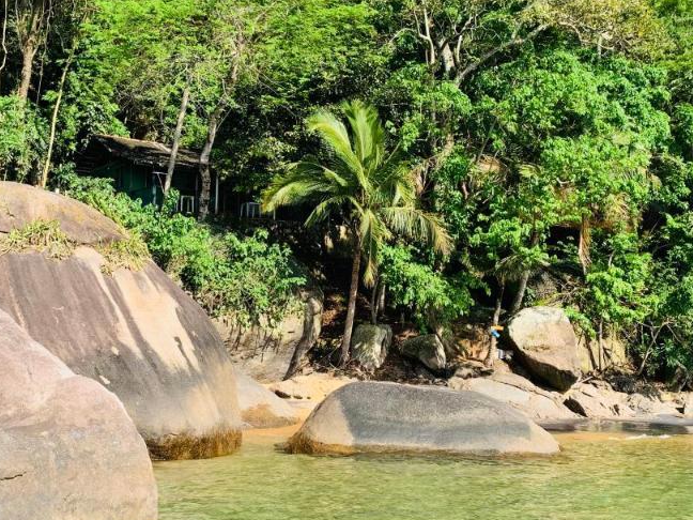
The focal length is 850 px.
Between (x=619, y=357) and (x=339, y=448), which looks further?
(x=619, y=357)

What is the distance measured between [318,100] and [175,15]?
15.7 feet

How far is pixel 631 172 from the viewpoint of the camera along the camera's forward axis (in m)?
17.6

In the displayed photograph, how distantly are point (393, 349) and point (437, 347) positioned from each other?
1.00 meters

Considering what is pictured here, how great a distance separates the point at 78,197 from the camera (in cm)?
1594

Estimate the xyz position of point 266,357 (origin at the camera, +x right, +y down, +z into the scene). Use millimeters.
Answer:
(-1599, 1931, 16960)

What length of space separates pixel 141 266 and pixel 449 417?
5001 mm

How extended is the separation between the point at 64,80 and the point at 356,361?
9.10 m

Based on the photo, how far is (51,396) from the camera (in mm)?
7070

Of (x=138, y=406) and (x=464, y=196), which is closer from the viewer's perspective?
(x=138, y=406)

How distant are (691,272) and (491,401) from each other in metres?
8.06

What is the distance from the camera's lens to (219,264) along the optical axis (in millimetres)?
16790

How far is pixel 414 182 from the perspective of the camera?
18479 mm

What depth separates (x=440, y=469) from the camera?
1139cm

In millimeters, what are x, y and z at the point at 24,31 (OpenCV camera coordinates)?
(-7278, -5154, 18342)

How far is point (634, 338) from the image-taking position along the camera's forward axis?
62.6 feet

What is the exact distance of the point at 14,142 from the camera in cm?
1552

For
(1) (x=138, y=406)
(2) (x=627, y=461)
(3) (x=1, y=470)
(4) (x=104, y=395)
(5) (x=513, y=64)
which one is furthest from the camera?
(5) (x=513, y=64)

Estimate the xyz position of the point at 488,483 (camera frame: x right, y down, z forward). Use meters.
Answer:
(1.68, 2.68, 10.71)

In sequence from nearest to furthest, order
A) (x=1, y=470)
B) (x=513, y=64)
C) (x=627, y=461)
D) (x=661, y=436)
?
(x=1, y=470), (x=627, y=461), (x=661, y=436), (x=513, y=64)

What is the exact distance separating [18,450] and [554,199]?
42.9 feet

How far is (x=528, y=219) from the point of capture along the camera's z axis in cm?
1763

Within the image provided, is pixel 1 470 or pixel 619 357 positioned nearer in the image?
pixel 1 470
